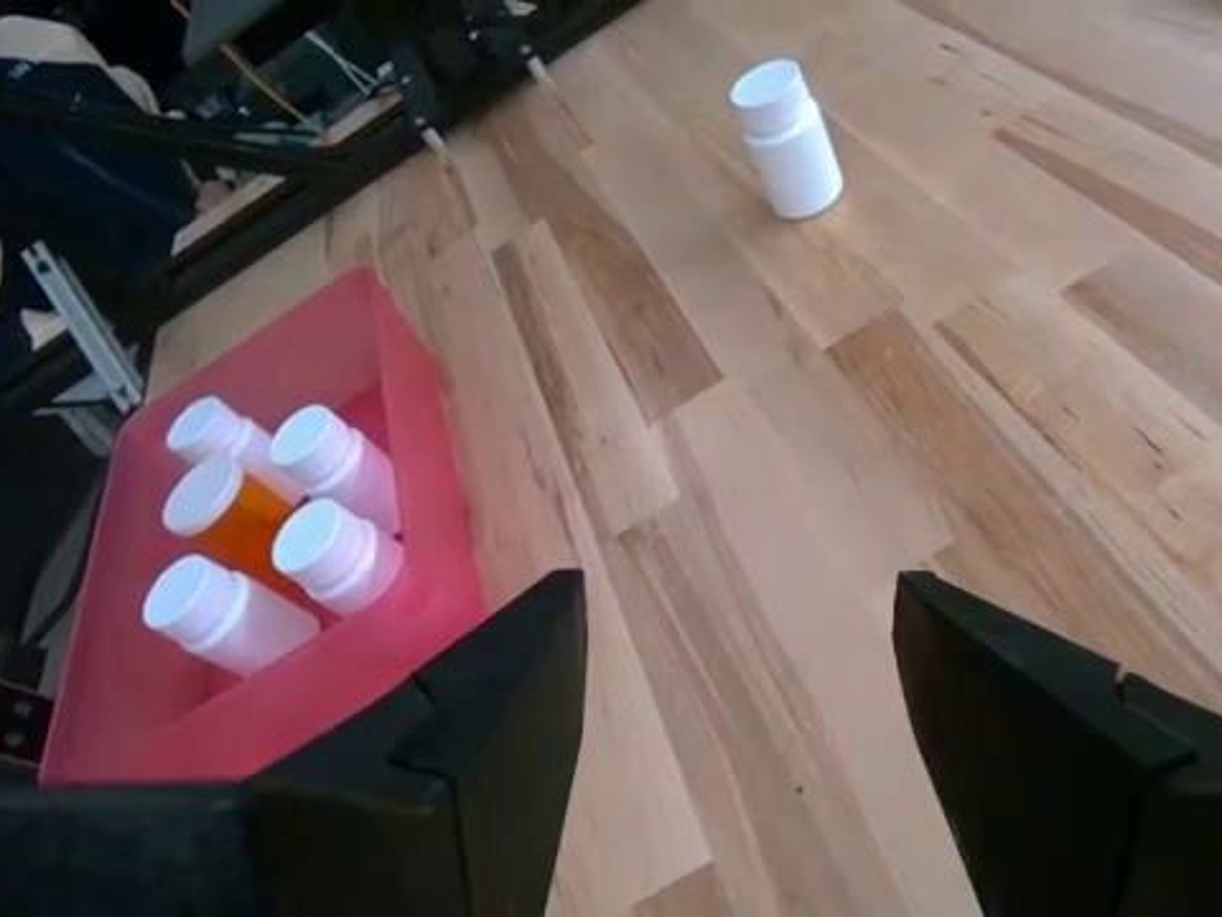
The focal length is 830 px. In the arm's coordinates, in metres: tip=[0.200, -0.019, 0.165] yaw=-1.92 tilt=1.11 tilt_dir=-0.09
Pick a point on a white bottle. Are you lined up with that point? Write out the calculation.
White bottle: at (787, 136)
Spot straight below the gripper: (993, 888)
Error right in the image ~ -0.011 m
Error up in the image ~ 0.323 m
Image right, in the arm's axes = (cos(yaw), sin(yaw)) = (cos(-1.92), sin(-1.92)) = (-0.342, -0.940)
Image up, in the arm's axes = (-sin(yaw), cos(yaw)) = (0.940, -0.342)
Move = error right * image right + error up * image up = -0.011 * (-0.342, -0.940) + 0.323 * (0.940, -0.342) = (0.307, -0.100) m
Goal = tip + move = (0.200, -0.019) + (0.307, -0.100) = (0.507, -0.119) m
Length of the move = sqrt(0.307**2 + (-0.100)**2) = 0.323 m
Lined up (within 0.02 m)? 0.323 >= 0.02, so no
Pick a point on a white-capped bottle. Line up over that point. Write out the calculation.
White-capped bottle: at (210, 431)
Spot straight below the gripper: (993, 888)
Error right in the image ~ -0.325 m
Error up in the image ~ 0.225 m
Image right, in the arm's axes = (cos(yaw), sin(yaw)) = (cos(-1.92), sin(-1.92)) = (-0.342, -0.940)
Image up, in the arm's axes = (-sin(yaw), cos(yaw)) = (0.940, -0.342)
Move = error right * image right + error up * image up = -0.325 * (-0.342, -0.940) + 0.225 * (0.940, -0.342) = (0.323, 0.229) m
Goal = tip + move = (0.200, -0.019) + (0.323, 0.229) = (0.523, 0.210) m
Length of the move = sqrt(0.323**2 + 0.229**2) = 0.396 m
Lined up before moving (within 0.02 m)? 0.396 >= 0.02, so no
